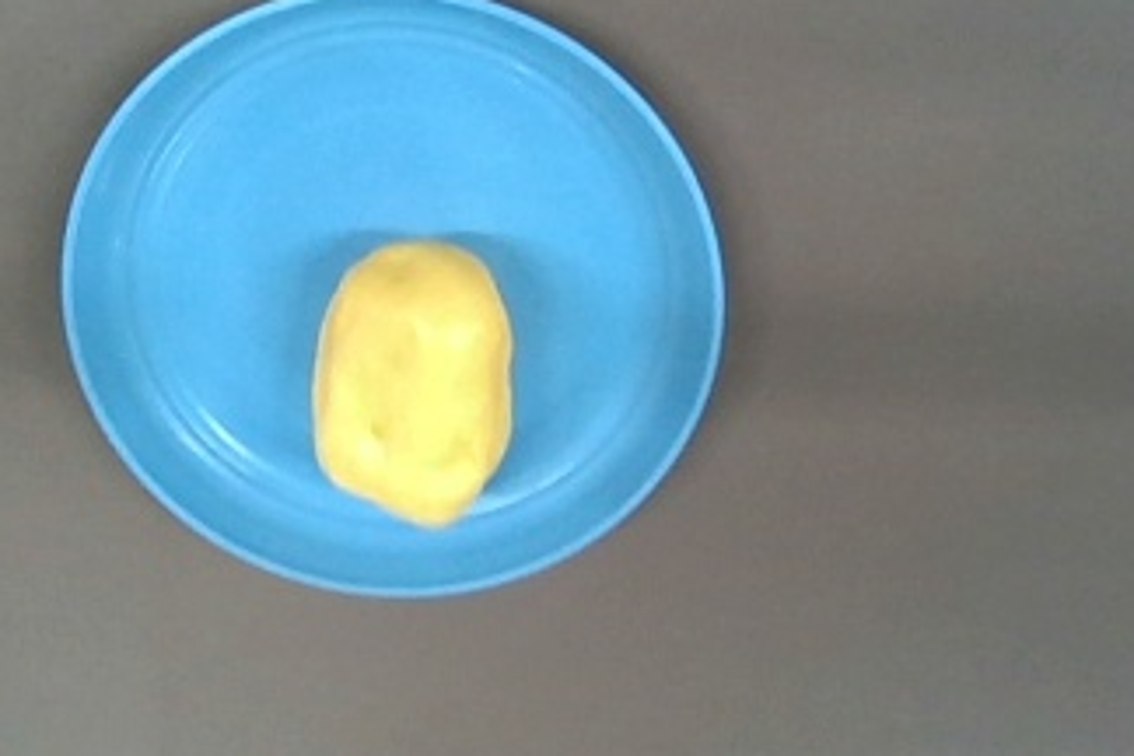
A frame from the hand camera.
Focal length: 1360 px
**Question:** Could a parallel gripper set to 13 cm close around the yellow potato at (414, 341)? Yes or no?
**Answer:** yes

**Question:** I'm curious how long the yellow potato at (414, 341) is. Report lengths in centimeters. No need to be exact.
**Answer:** 8 cm

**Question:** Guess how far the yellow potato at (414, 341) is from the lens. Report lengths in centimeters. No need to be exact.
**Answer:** 39 cm

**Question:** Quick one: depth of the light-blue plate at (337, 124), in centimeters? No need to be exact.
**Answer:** 40 cm

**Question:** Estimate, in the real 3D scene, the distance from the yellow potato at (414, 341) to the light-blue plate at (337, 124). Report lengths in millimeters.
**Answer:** 71 mm

